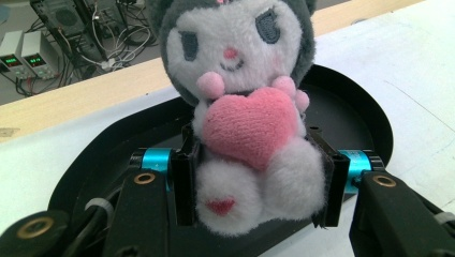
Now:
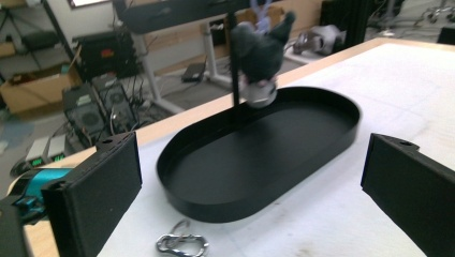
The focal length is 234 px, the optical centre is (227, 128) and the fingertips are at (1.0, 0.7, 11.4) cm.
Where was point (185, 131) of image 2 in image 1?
[113, 127]
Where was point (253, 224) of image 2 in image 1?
out of view
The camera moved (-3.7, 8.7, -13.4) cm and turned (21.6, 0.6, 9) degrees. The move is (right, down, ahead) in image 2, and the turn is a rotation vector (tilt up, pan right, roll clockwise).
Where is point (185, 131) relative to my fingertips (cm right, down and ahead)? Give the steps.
Match in image 1: (113, 127)
Lens distortion: small
Without the rotation = (113, 127) rotated by (-21.6, -0.6, -9) degrees = (108, 240)
Disparity in y = 240 − 131 = 109 px
Pixels from centre = 240 − 128 = 112 px
Depth = (focal length × move down − pixels from centre × move ahead) ÷ disparity = (234 × 8.7 − 112 × (-13.4)) ÷ 109 = (2035.8 − (-1500.8)) ÷ 109 = 3536.6 ÷ 109 = 32.4 cm
Right of the camera = (x − centre x) × depth ÷ focal length = (185 − 227) × 32.4 ÷ 234 = -5.8 cm
Down from the camera = (y − centre y) × depth ÷ focal length = (131 − 128) × 32.4 ÷ 234 = 0.4 cm
Offset = (right, down, depth) − fingertips = (-5.8, 0.4, 32.4) − (1.0, 0.7, 11.4) = (-6.8, -0.3, 21.0) cm
Between the fingers? no
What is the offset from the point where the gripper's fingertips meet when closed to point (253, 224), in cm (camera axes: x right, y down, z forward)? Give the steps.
Match in image 1: out of view, so can't triangulate
Depth ≈ 23.0 cm
Right of the camera = (x − centre x) × depth ÷ focal length = (253 − 227) × 23.0 ÷ 234 = 2.6 cm
Down from the camera = (y − centre y) × depth ÷ focal length = (224 − 128) × 23.0 ÷ 234 = 9.4 cm
Offset = (right, down, depth) − fingertips = (2.6, 9.4, 23.0) − (1.0, 0.7, 11.4) = (1.6, 8.7, 11.6) cm
Between the fingers? no
